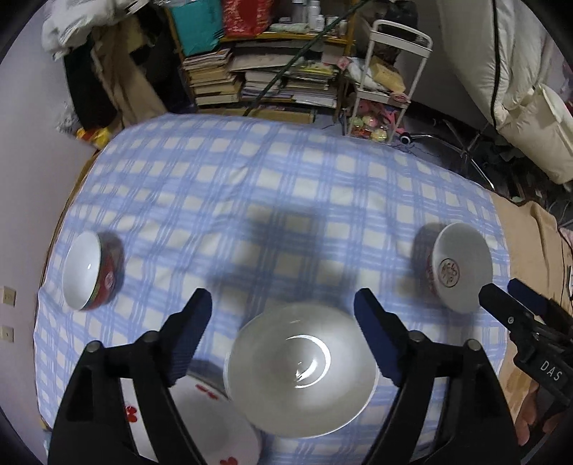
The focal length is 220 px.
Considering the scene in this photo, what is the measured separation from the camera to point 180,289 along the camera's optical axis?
0.239 meters

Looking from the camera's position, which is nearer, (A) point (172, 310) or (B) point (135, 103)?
(A) point (172, 310)

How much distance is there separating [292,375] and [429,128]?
4.302 feet

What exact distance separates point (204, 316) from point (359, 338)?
140 millimetres

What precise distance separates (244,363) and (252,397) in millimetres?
38

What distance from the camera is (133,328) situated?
221mm

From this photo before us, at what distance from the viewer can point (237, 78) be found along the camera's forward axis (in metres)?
0.784

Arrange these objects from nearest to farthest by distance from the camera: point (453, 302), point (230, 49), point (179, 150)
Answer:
point (453, 302) < point (179, 150) < point (230, 49)

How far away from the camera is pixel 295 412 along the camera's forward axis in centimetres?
16.1

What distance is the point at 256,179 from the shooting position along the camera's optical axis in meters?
0.295

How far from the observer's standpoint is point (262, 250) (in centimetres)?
26.1

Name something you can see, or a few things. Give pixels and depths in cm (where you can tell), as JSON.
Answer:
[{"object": "plain white bowl", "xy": [301, 372], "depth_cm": 19.1}, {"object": "blue checked cloth", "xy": [287, 185], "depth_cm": 29.6}, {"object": "small white cart", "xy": [390, 82], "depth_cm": 54.1}, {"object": "red-sided bowl", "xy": [93, 270]}]

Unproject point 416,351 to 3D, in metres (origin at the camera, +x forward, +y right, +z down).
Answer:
(0.062, 0.049, 0.044)

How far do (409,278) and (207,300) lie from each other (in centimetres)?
24.3

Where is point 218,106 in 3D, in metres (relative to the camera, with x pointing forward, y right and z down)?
(0.892, -0.309, -0.596)

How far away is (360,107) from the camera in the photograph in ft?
2.783

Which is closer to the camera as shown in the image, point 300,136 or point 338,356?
point 338,356

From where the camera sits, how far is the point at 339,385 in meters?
0.172
